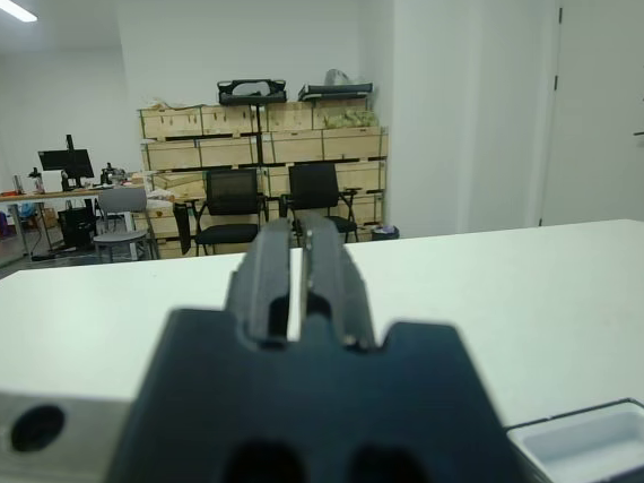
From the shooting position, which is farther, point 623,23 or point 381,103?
point 381,103

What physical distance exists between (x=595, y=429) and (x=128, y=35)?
4.04 m

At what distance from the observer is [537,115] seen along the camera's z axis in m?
2.97

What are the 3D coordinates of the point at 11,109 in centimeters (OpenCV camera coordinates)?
(-373.9, -160.8, 372.0)

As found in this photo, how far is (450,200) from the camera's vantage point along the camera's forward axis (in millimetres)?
3139

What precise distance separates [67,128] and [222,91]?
2.46m

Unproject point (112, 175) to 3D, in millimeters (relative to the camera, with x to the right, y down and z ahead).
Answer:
(-2239, -704, 3415)

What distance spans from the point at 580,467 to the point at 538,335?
185mm

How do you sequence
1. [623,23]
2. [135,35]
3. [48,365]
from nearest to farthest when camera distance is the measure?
[48,365]
[623,23]
[135,35]

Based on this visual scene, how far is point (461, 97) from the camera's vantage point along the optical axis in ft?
9.54

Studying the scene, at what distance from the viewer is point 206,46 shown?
317.6 cm

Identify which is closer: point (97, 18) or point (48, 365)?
point (48, 365)

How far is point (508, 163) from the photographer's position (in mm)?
3075

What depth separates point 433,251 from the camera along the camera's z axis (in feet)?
2.24

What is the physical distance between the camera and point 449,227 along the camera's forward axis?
3.21 meters

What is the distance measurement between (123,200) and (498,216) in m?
3.33

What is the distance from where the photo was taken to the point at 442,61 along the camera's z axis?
282.4cm

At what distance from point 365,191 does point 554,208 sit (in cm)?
155.6

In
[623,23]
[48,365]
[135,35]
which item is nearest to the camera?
[48,365]

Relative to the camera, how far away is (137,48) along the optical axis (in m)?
3.09

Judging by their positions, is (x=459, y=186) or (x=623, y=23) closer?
(x=623, y=23)

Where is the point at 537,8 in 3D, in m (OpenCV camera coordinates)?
(1.680, -1.822, 2.758)

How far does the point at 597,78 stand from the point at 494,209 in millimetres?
1168
